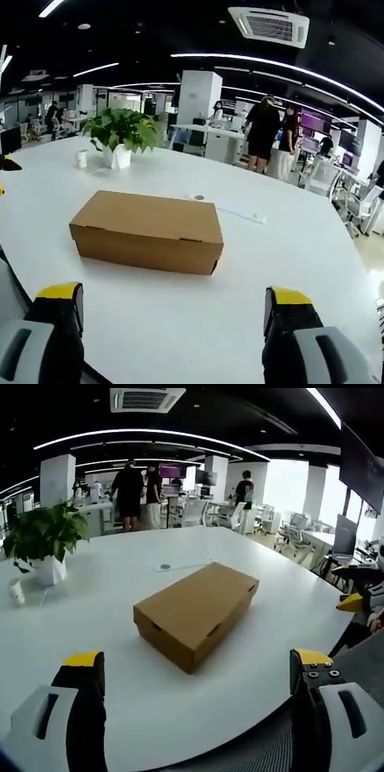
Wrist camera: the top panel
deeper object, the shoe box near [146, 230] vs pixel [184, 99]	Pixel [184, 99].
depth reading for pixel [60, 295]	69 millimetres.
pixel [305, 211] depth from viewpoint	724 millimetres.
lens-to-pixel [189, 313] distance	270 millimetres.
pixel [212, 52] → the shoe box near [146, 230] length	4596 millimetres.
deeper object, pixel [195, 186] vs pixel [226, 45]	Pixel [226, 45].
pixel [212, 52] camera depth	3415 millimetres.
